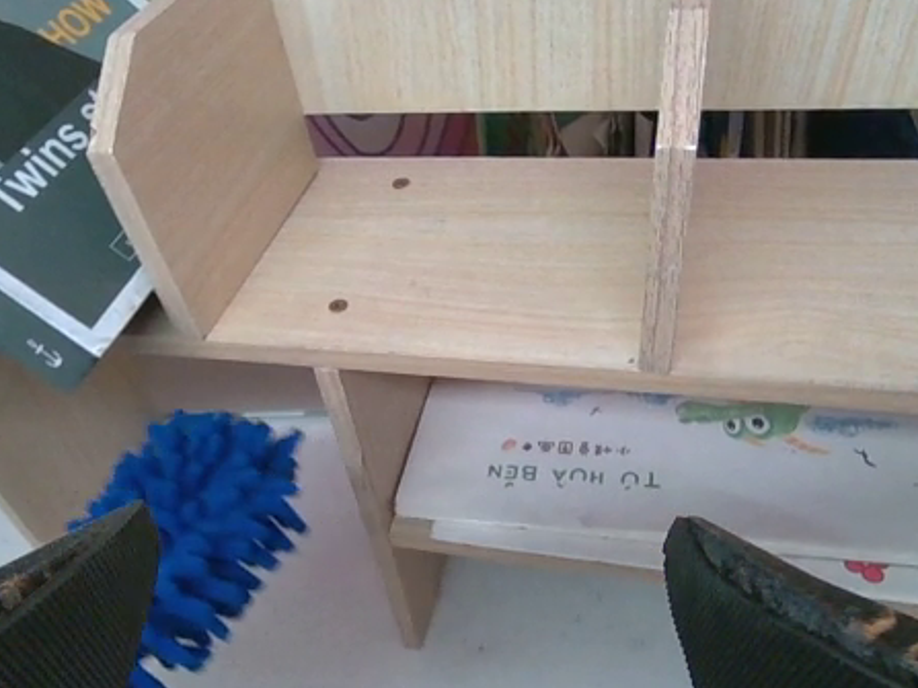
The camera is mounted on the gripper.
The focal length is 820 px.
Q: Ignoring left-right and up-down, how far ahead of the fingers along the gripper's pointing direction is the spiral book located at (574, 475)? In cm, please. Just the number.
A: 16.2
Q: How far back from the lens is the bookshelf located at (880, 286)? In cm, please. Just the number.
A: 30.4
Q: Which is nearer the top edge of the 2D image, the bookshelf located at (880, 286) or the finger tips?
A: the bookshelf located at (880, 286)
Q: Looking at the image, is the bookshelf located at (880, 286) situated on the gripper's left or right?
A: right
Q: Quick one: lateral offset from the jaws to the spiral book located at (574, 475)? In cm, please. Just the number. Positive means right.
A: 7.7
